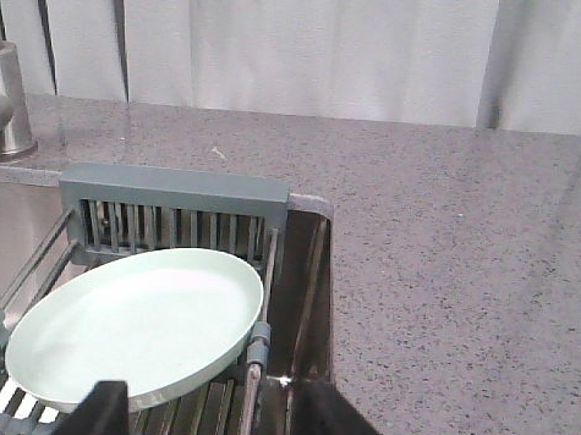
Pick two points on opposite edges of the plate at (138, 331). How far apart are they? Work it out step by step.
Physical size ≈ 17.5 cm
Endpoints: (11, 378), (262, 287)
Size in the image = √((262 − 11)² + (378 − 287)²) = 267 px
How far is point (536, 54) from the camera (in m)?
0.577
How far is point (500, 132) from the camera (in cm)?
61.1
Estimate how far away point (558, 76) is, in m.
0.582
